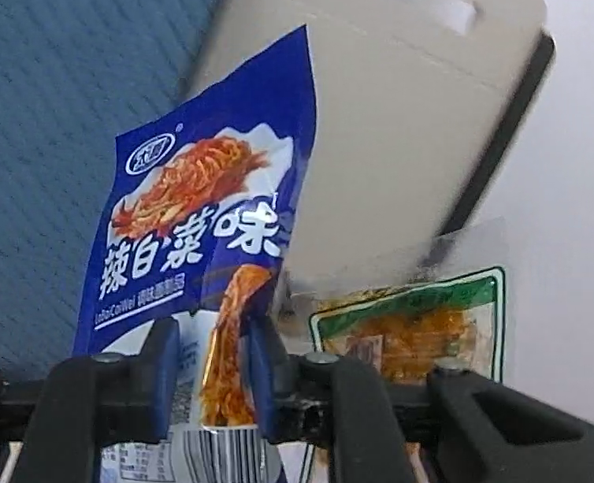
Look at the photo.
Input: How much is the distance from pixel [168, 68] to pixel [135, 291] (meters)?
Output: ~0.257m
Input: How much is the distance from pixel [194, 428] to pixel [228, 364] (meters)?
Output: ~0.018m
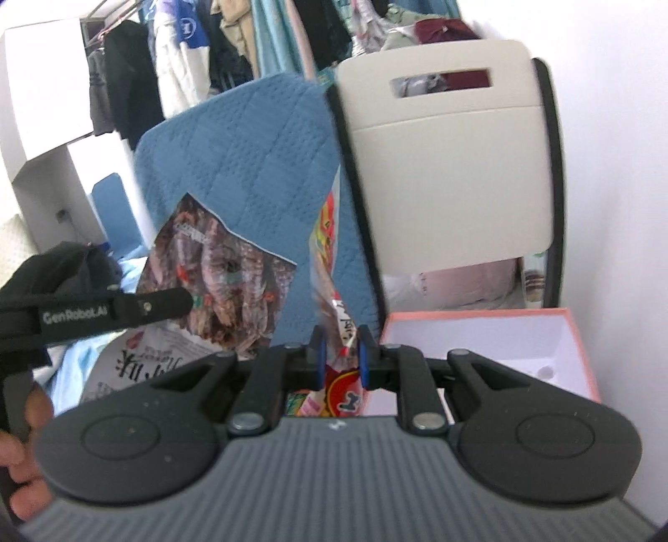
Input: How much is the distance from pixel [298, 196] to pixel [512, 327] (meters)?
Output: ~0.382m
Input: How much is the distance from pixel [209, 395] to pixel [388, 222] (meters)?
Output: ~0.399m
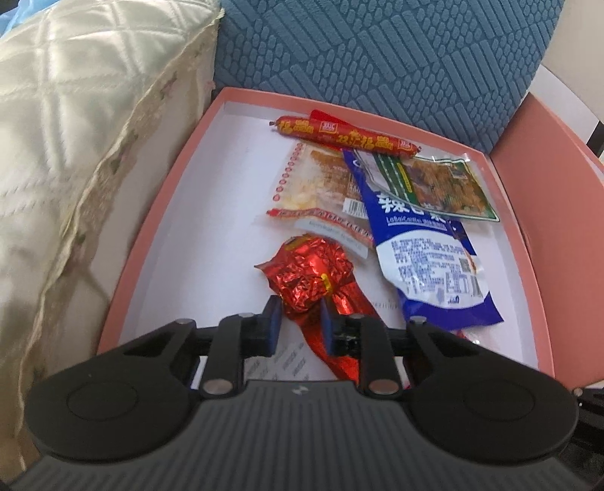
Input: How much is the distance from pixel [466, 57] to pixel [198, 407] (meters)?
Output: ~0.347m
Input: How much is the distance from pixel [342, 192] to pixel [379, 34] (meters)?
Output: ~0.166m
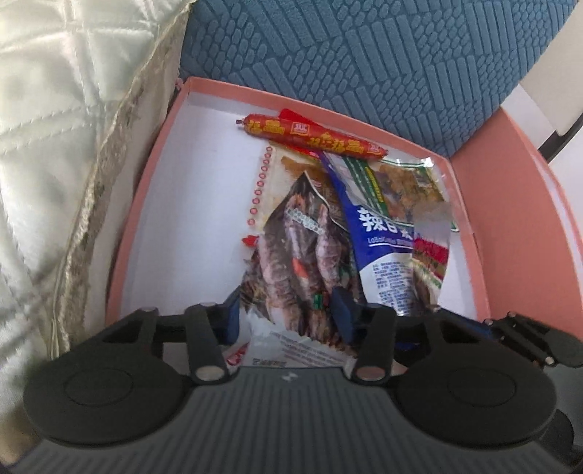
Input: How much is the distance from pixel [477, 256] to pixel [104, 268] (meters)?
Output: ~0.336m
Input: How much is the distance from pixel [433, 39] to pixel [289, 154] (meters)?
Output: ~0.187m
